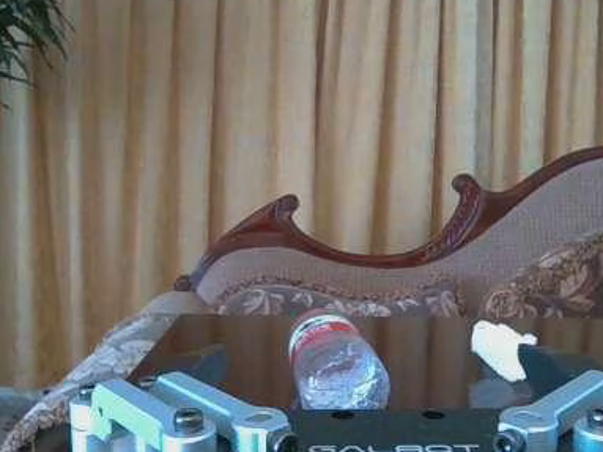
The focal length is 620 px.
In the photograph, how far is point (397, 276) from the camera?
1.879 m

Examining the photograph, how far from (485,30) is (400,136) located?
537mm

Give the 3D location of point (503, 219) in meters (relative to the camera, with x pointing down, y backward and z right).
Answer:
(-0.020, -1.954, 0.648)

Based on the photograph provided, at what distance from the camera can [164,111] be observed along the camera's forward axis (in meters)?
2.452

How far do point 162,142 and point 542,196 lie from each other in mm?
1432

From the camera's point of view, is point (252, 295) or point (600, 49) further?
point (600, 49)

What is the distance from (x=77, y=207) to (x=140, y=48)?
661mm

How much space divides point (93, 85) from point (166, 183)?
462mm

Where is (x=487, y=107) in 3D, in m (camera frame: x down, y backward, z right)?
(-0.476, -2.447, 0.751)

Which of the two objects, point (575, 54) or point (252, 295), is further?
point (575, 54)

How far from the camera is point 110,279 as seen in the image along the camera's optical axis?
2.521 metres

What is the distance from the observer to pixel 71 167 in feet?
8.050

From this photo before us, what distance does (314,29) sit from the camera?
7.886 ft

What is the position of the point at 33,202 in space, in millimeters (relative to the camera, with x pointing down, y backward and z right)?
(-93, -2467, -1030)

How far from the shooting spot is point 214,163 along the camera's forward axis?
248.3 centimetres

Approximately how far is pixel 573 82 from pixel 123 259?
1.966 meters

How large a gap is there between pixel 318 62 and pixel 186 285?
3.472ft

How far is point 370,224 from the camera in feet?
8.154

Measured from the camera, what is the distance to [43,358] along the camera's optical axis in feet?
8.283

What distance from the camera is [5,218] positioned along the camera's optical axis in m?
2.474

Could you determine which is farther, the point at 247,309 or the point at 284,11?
the point at 284,11
